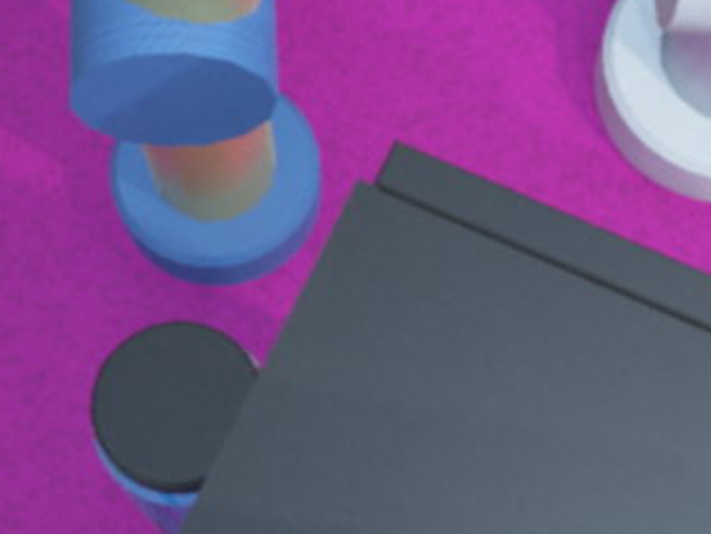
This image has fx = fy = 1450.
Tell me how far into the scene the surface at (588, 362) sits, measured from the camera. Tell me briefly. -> The surface at (588, 362) sits 0.357 metres from the camera.
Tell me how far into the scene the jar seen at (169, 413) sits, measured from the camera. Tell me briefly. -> The jar seen at (169, 413) sits 0.525 metres from the camera.
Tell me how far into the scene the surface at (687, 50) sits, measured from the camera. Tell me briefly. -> The surface at (687, 50) sits 0.660 metres from the camera.
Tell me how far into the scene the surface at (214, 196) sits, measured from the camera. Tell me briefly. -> The surface at (214, 196) sits 0.646 metres from the camera.
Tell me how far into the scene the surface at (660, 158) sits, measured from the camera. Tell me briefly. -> The surface at (660, 158) sits 0.689 metres from the camera.
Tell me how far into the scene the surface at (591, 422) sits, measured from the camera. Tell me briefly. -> The surface at (591, 422) sits 0.352 metres from the camera.
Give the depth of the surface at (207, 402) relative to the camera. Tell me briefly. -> The surface at (207, 402) sits 0.526 metres from the camera.
